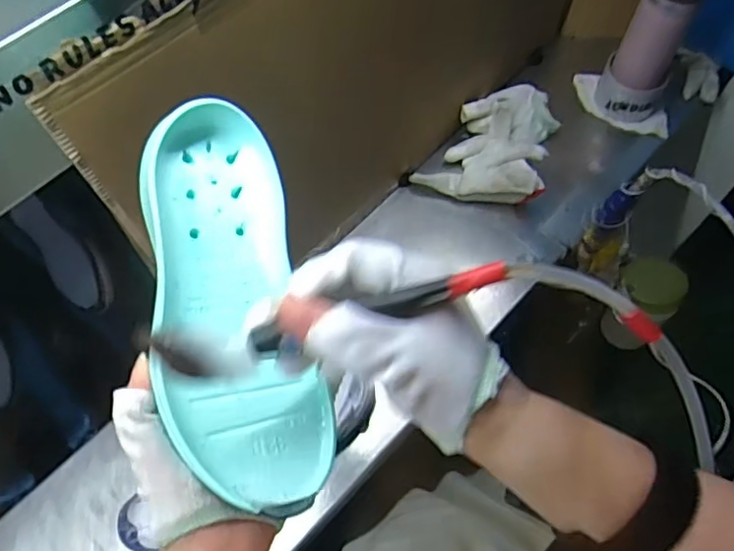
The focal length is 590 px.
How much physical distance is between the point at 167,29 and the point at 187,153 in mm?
86

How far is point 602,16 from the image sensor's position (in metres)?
0.820

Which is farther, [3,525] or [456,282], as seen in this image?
[3,525]

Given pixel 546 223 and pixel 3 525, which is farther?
pixel 546 223

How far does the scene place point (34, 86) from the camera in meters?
0.330

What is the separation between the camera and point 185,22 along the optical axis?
366 mm

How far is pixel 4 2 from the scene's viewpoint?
1.055ft

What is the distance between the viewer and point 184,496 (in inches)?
11.45

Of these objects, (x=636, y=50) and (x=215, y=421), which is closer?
(x=215, y=421)

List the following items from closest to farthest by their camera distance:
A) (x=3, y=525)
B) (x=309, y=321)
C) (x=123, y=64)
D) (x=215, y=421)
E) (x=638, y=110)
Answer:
(x=309, y=321)
(x=215, y=421)
(x=123, y=64)
(x=3, y=525)
(x=638, y=110)

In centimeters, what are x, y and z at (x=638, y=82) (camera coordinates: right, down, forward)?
(34.2, -24.4, 74.4)

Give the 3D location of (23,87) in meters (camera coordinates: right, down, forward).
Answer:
(-0.190, -0.104, 0.326)

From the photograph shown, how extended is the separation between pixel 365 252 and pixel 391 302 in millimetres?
26

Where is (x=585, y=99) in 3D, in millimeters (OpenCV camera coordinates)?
(299, -239, 805)

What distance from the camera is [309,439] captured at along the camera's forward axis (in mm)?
317

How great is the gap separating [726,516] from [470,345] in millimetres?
137

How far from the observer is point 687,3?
64.6cm

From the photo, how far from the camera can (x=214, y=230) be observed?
33.5 cm

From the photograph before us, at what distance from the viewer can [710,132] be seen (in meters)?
0.860

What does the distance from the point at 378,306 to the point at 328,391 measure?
0.077 m

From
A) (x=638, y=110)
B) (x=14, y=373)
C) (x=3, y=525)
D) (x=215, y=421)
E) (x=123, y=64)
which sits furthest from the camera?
(x=638, y=110)

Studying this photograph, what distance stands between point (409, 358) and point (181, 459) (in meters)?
0.133

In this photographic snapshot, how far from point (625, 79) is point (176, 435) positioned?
70.5cm
